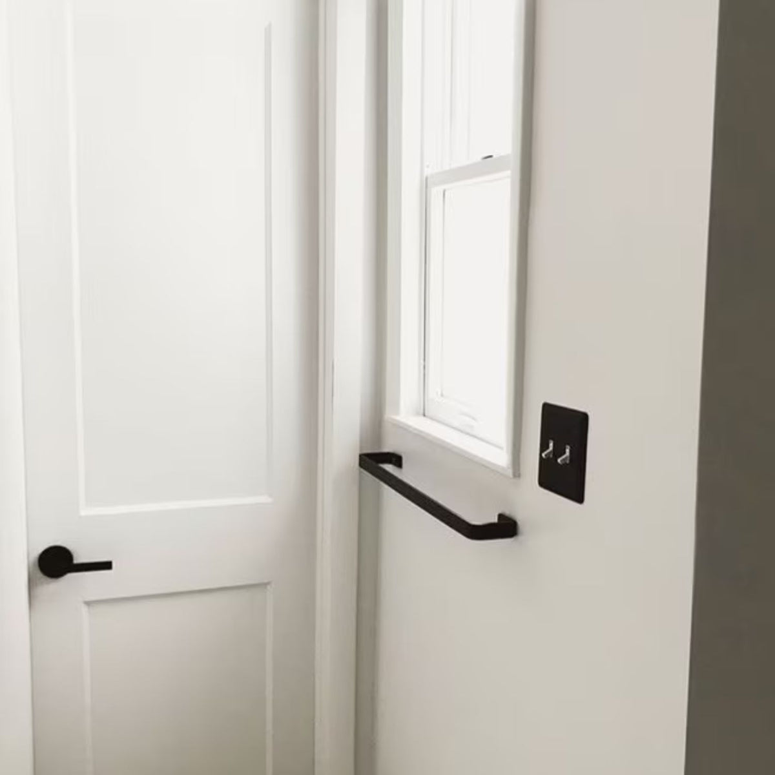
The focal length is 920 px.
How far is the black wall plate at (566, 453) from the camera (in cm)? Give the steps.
Edge pixels: (565, 406), (560, 496)
Actual size ≈ 10.6 cm
Size in pixels = √((565 - 560)² + (496 - 406)²) = 90 px
Depth = focal length × actual size / size in pixels = 920 × 10.6 / 90 = 108.4 cm
